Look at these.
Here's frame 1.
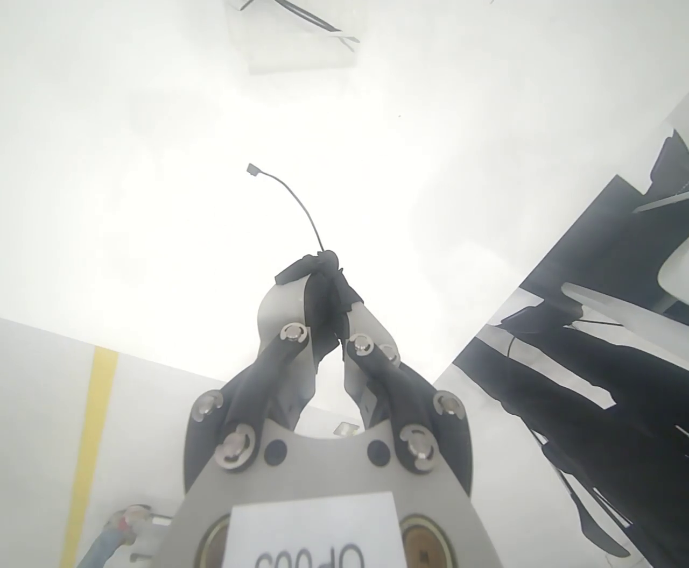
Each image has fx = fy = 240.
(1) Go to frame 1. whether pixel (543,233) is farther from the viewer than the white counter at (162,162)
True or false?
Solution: True.
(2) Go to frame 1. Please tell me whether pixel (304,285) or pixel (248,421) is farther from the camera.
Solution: Pixel (304,285).
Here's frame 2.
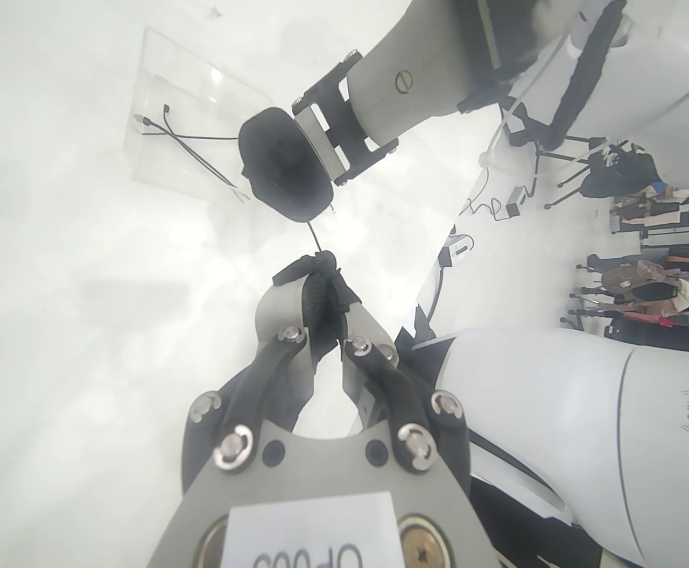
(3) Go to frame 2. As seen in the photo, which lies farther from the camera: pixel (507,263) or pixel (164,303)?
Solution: Pixel (507,263).
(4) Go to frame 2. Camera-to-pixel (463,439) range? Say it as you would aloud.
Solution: Seven centimetres.
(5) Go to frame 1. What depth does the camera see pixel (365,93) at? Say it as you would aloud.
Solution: Twenty-one centimetres.
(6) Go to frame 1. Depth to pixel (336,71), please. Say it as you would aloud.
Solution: Twenty centimetres.
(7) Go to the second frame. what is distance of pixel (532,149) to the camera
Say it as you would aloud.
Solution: Two hundred twenty-nine centimetres.
